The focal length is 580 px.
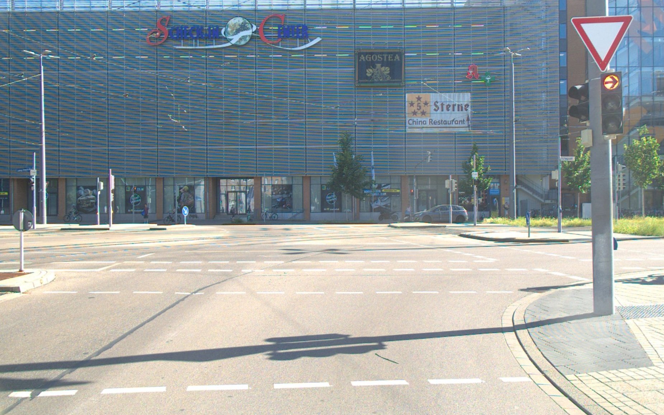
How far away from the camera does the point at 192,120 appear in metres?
63.2

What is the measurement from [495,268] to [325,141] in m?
49.9

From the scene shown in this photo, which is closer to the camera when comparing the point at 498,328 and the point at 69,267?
the point at 498,328

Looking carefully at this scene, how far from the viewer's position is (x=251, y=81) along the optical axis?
206 feet

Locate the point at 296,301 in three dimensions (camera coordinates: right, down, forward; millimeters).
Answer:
(-551, 1408, 9120)

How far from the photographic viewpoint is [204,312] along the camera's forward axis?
8.13m

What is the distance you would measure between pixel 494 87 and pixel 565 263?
50.0 m

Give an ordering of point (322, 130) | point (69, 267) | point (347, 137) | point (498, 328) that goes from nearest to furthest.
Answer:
1. point (498, 328)
2. point (69, 267)
3. point (347, 137)
4. point (322, 130)

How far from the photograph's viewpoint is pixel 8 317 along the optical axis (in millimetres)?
7515

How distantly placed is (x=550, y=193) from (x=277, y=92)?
3223 cm

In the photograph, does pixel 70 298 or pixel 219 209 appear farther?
pixel 219 209

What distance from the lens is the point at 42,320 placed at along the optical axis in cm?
742

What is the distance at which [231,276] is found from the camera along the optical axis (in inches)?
473

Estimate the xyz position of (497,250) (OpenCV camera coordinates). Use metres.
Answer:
(5.28, 1.30, 18.39)

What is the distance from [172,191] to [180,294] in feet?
185

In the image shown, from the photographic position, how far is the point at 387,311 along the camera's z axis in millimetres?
8472

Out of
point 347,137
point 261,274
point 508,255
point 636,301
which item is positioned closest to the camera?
point 636,301

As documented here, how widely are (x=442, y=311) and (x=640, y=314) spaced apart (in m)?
2.66

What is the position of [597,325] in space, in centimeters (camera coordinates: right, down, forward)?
(332, 141, 723)

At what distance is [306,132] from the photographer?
62659mm

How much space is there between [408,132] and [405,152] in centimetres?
213

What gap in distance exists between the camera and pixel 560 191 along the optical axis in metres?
67.8

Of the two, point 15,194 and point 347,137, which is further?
point 15,194
